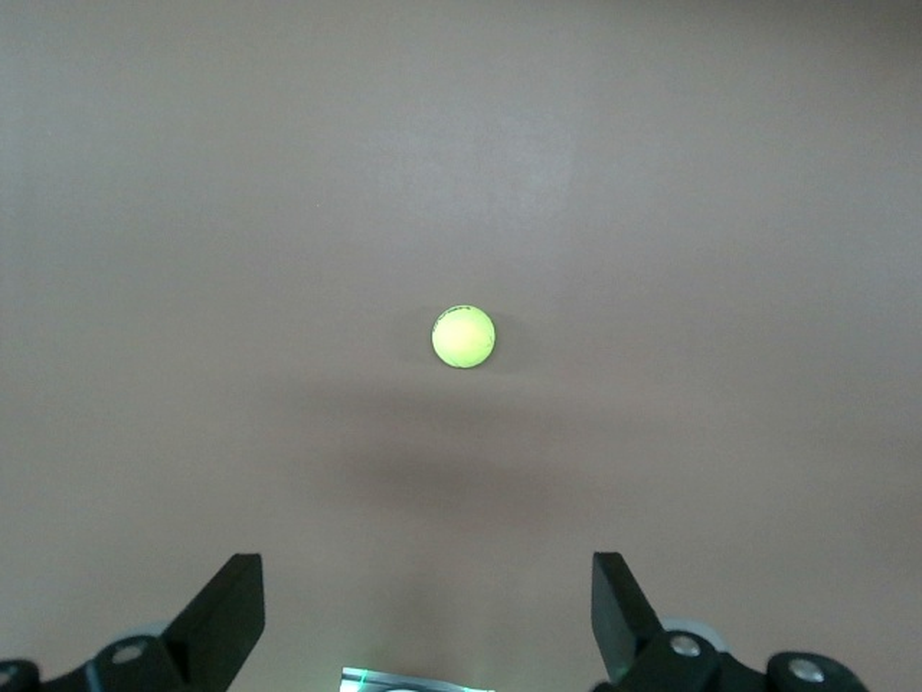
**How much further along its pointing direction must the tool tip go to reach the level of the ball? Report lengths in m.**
0.430

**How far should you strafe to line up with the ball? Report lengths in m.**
right by 0.007

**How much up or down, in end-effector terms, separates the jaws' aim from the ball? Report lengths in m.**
up by 0.041

